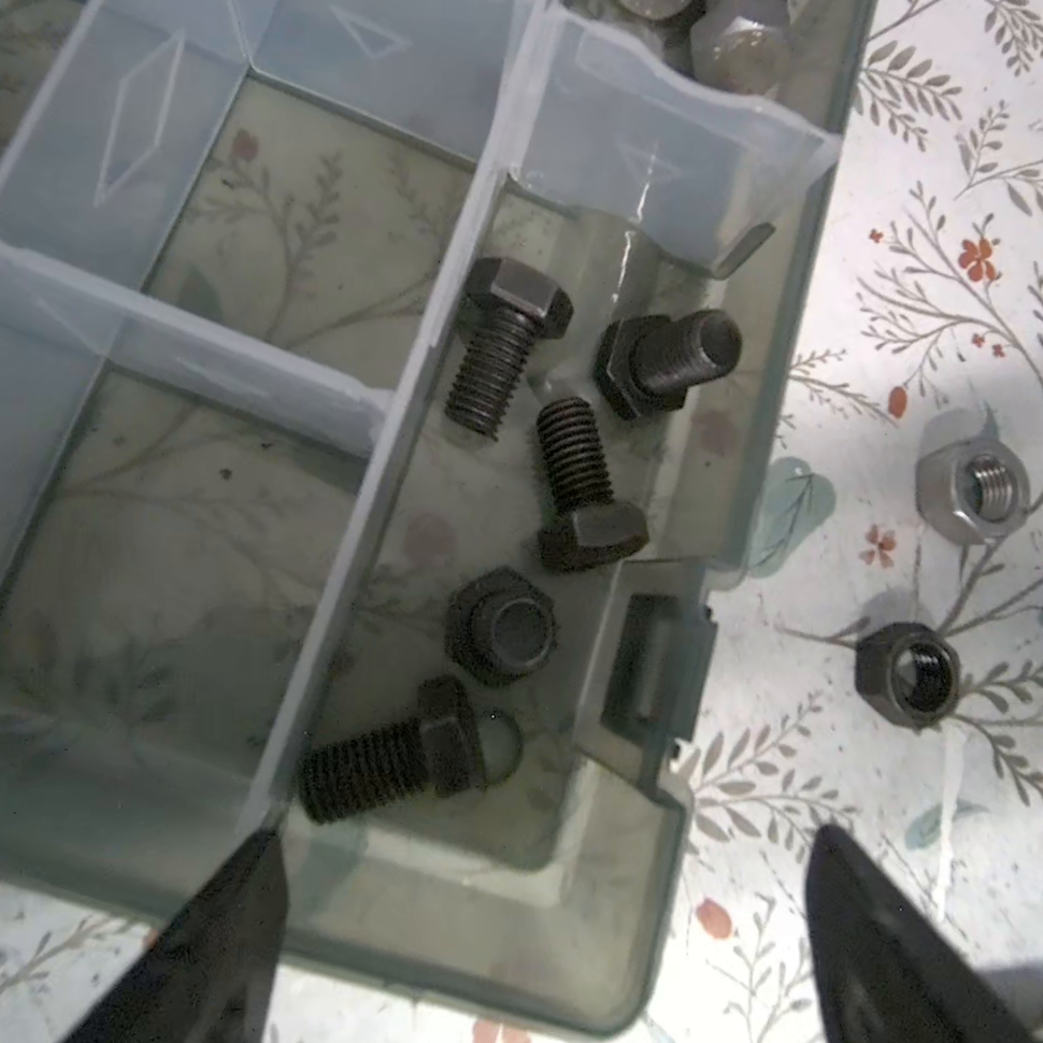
If the black screw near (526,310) were picked up and set down at the black hex nut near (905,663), which way would it have moved across the image: left or right? -> right
Image-space vertical direction needed to move the black hex nut onto the black screw: up or down? -> up
width of the black hex nut more than 0.41 in? -> yep
